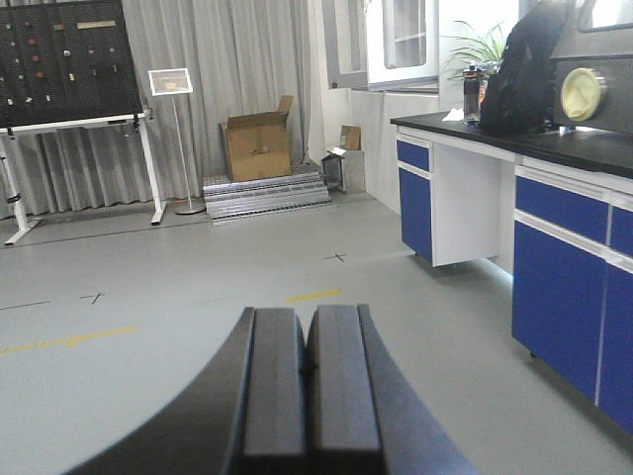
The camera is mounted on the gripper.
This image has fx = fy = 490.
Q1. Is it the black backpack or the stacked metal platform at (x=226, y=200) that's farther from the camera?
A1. The stacked metal platform.

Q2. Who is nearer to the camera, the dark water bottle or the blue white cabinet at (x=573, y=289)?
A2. The blue white cabinet.

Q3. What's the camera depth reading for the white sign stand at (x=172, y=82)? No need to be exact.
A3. Roughly 148 inches.

